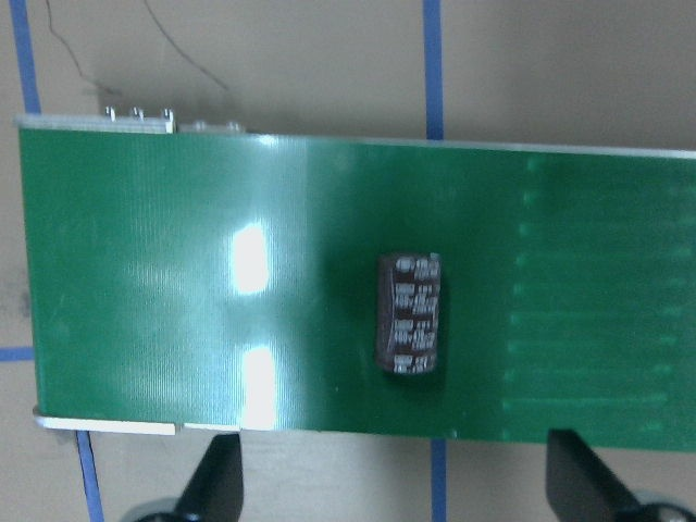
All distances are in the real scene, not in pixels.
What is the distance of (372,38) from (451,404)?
0.208 meters

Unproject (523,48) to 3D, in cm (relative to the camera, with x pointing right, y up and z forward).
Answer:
(9.8, 12.2, 28.9)

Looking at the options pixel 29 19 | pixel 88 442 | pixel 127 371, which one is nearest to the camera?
pixel 127 371

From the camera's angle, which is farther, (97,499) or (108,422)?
(97,499)

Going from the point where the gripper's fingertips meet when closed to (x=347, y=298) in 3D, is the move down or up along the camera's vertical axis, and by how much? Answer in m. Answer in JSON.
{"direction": "up", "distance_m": 0.040}

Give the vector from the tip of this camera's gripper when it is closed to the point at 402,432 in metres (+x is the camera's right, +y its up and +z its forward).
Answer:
(0.014, -0.029, 0.096)

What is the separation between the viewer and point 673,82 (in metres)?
0.289

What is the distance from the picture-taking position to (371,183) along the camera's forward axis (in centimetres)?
23.7

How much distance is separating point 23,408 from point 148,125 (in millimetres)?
235

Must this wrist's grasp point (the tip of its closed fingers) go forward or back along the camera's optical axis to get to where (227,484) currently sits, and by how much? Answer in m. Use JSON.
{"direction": "back", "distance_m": 0.030}

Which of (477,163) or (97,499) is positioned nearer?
(477,163)

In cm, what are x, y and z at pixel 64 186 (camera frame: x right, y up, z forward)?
(-13.9, 3.5, 24.2)

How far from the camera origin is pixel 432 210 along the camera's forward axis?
0.239m

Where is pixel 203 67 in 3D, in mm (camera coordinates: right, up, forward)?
(-88, 114, 298)

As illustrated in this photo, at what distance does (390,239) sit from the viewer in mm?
242

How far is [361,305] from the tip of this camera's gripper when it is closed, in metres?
0.094

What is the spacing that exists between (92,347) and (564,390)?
9.39 inches

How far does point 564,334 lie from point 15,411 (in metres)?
0.354

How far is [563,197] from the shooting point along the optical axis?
23.6cm

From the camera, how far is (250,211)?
241 mm

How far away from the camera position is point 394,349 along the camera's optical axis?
240mm

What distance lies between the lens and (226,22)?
0.961 ft

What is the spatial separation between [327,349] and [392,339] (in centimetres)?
3.4

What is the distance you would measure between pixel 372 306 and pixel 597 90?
18.5cm

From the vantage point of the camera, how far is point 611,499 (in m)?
0.110

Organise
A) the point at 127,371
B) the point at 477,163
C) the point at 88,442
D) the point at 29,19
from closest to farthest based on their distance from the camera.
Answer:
the point at 477,163 → the point at 127,371 → the point at 29,19 → the point at 88,442

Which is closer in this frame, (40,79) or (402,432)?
(402,432)
